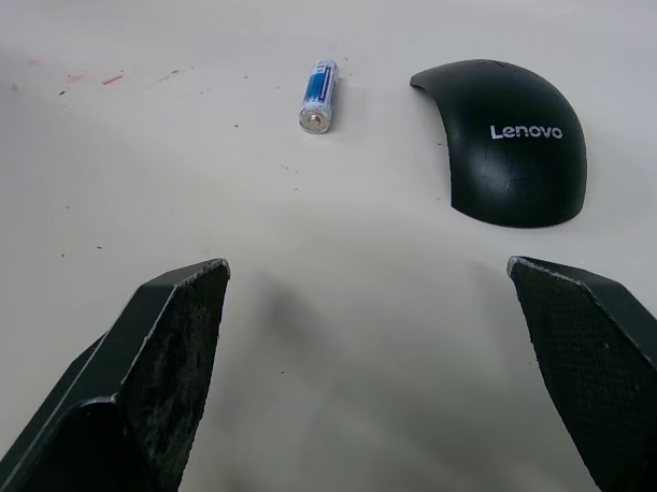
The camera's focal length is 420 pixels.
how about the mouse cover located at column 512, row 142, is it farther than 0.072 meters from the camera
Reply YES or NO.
YES
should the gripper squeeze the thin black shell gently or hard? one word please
gently
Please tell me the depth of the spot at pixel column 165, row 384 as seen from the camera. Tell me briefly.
That's 0.065 meters.
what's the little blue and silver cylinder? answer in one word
battery
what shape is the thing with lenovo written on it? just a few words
a curved, arched shell
